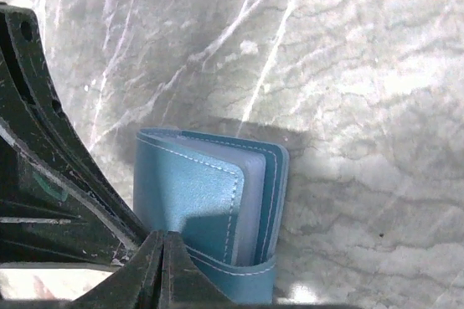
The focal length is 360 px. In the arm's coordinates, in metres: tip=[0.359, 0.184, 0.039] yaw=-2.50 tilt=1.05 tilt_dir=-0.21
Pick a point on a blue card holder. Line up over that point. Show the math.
Blue card holder: pixel (193, 182)
Going straight down, the gripper lands at: (216, 226)
Gap right in the image ≈ 0.011 m (measured in the arm's xy plane; from this camera angle, the point appears left of the landing spot)
Gap up in the image ≈ 0.024 m
Image right, in the arm's axes = (cos(yaw), sin(yaw)) = (cos(-2.50), sin(-2.50)) = (-0.801, -0.598)
Image up, in the arm's axes = (-sin(yaw), cos(yaw)) = (0.598, -0.801)
Move = gap right × image right + gap up × image up = 0.011 × (-0.801, -0.598) + 0.024 × (0.598, -0.801) = (0.006, -0.026) m
Target = tip + move = (0.359, 0.184) + (0.006, -0.026) = (0.365, 0.158) m
Length of the move = √(0.006² + (-0.026)²) = 0.027 m
Lined up before the move (within 0.02 m)? 0.027 ≥ 0.02, so no
